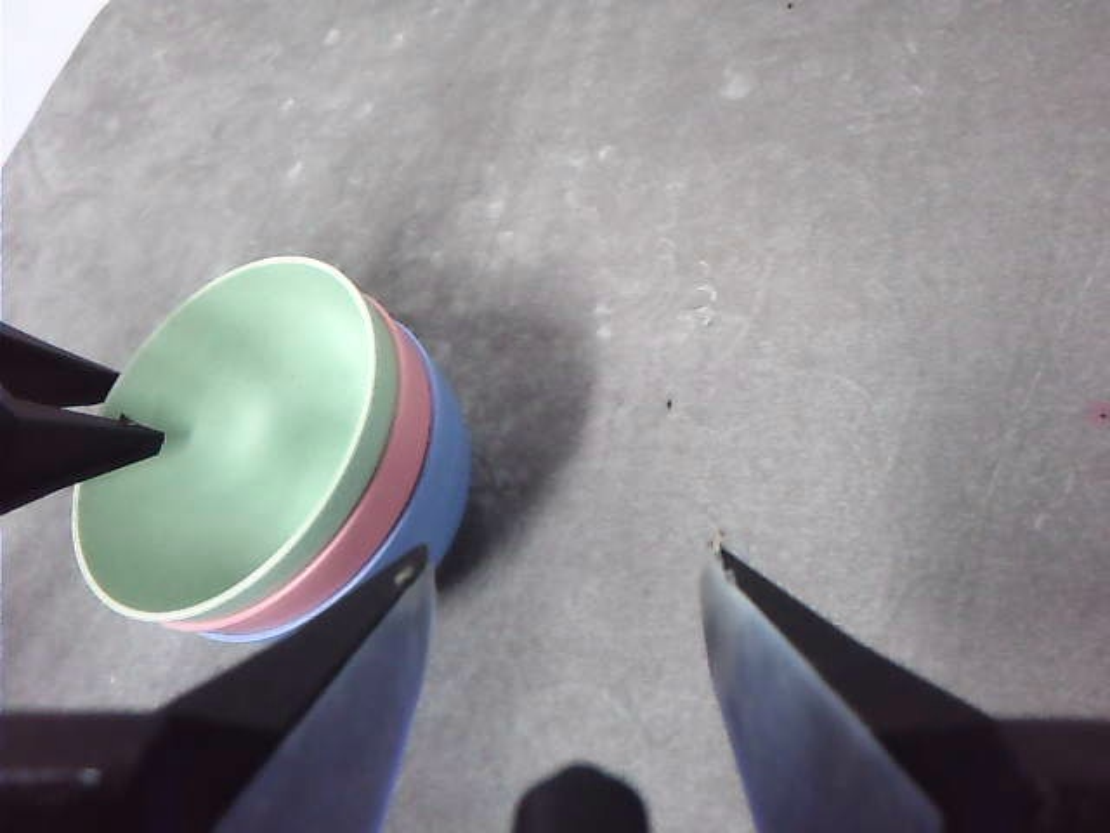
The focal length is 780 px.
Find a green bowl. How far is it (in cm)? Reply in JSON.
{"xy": [267, 380], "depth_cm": 35.5}
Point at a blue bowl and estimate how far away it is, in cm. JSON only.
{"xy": [429, 521], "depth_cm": 29.4}
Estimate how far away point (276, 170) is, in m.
0.554
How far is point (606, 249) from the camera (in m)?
0.396
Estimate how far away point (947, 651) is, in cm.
25.9
